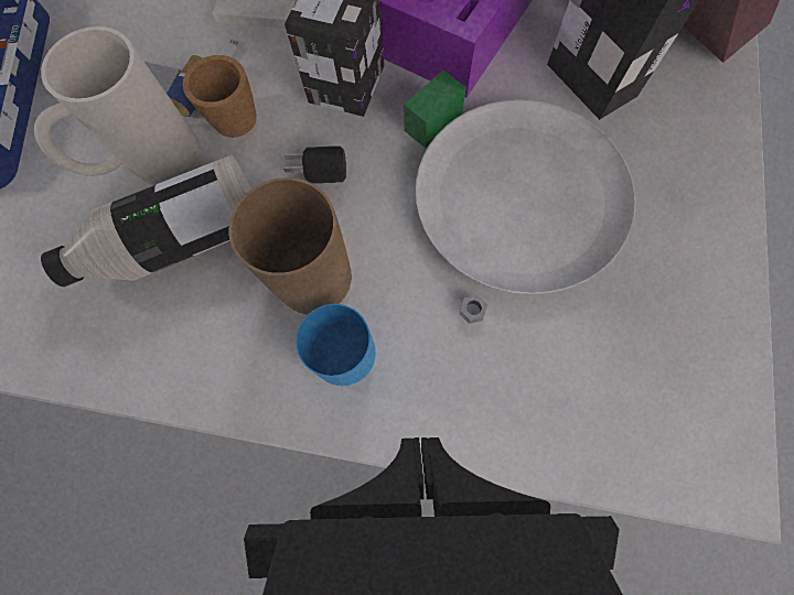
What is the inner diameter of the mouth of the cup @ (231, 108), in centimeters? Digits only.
4.4
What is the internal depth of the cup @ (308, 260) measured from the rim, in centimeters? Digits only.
9.8
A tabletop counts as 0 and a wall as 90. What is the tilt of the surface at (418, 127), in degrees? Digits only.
90
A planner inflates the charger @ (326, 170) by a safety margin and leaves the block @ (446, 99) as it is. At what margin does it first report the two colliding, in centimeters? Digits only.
6.1
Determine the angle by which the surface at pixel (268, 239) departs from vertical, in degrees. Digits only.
2
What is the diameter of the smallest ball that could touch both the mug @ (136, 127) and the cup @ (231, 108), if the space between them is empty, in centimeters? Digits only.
1.2
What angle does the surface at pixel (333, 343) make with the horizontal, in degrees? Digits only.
0
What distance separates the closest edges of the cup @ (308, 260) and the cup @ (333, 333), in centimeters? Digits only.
1.0
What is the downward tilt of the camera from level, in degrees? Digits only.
73
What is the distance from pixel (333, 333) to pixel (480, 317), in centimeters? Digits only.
11.7
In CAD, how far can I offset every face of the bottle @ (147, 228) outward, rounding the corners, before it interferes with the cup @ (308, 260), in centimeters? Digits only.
2.0
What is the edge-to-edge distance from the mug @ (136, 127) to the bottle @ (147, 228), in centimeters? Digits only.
2.6
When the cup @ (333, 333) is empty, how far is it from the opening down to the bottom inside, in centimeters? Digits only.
4.7
